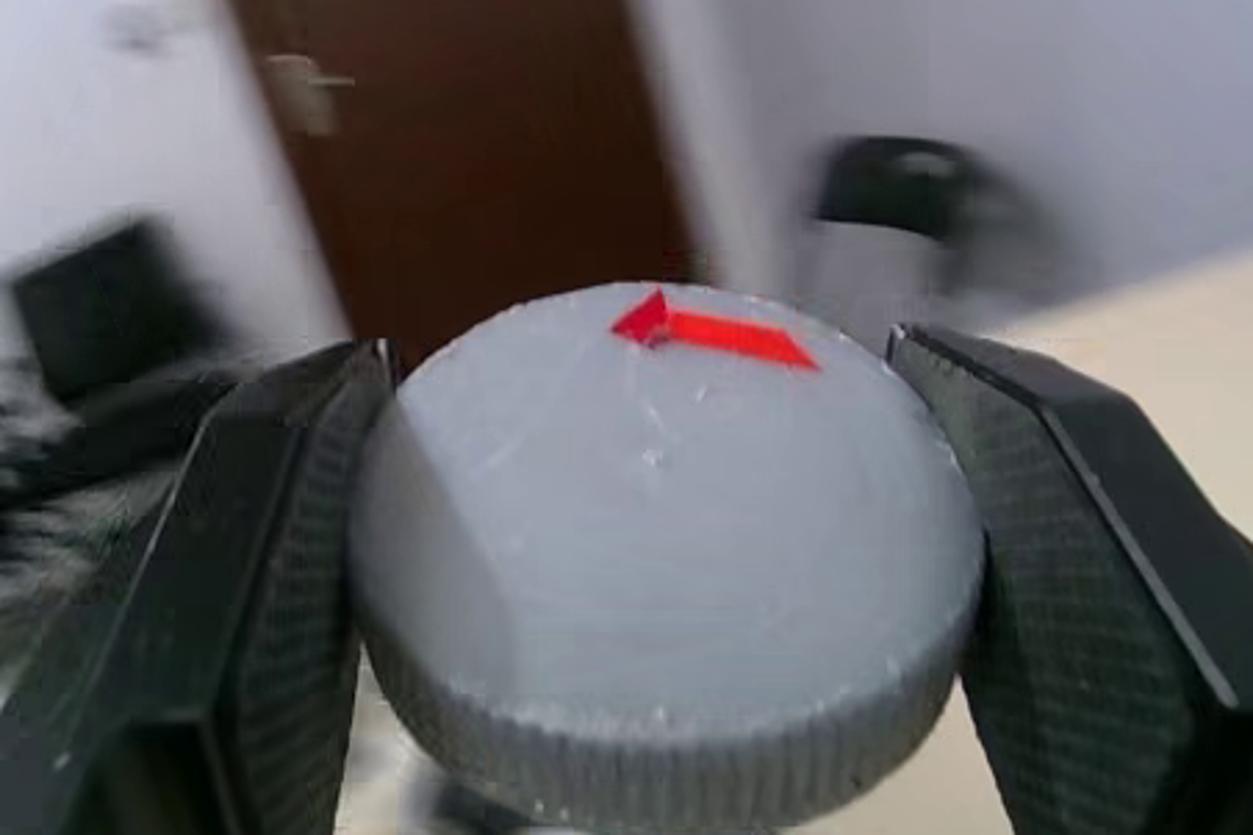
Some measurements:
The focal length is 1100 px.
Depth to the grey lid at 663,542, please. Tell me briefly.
Around 78 mm.
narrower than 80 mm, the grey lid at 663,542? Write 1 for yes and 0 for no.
1
